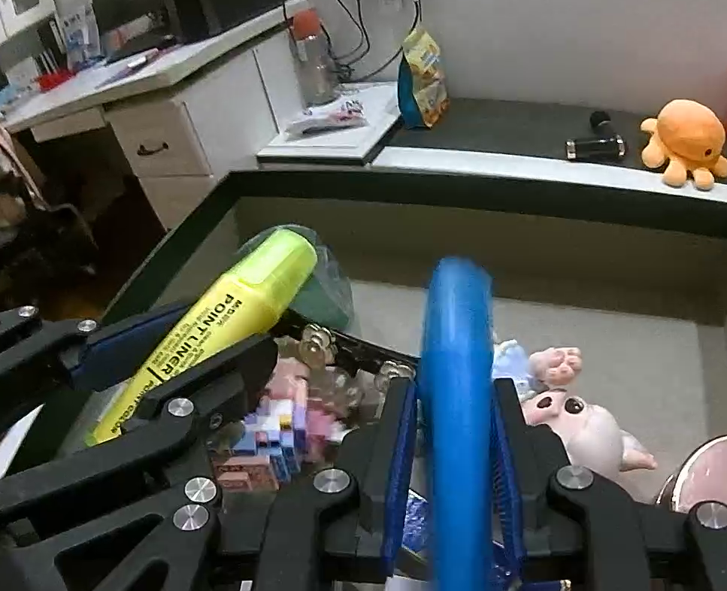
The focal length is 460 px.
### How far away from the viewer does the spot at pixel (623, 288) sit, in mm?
194mm

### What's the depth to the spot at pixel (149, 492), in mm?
93mm

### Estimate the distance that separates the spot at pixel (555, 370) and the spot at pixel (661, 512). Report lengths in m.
0.077m

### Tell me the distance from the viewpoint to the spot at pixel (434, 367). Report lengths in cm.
10.5cm

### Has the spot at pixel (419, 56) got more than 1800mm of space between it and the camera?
No

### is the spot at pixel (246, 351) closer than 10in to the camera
Yes

